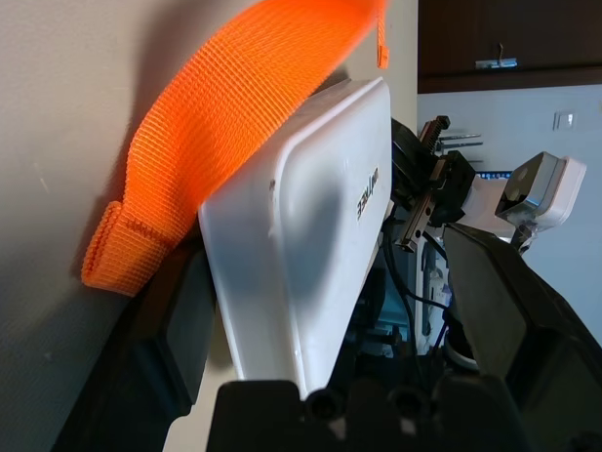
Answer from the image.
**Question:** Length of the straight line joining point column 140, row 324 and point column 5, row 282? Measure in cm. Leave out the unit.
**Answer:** 2.6

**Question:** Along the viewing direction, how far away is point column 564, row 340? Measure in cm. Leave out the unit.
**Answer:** 7.1

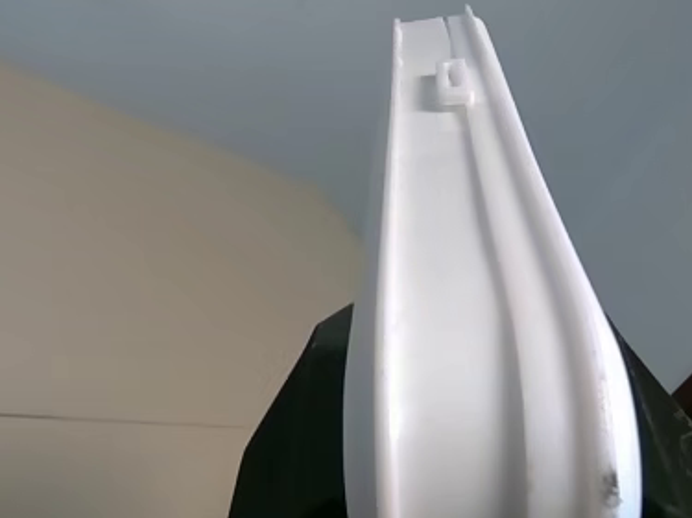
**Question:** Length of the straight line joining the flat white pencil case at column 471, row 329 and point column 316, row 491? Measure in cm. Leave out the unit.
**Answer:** 2.6

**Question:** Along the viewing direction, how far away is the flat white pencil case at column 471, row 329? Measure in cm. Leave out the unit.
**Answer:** 8.6

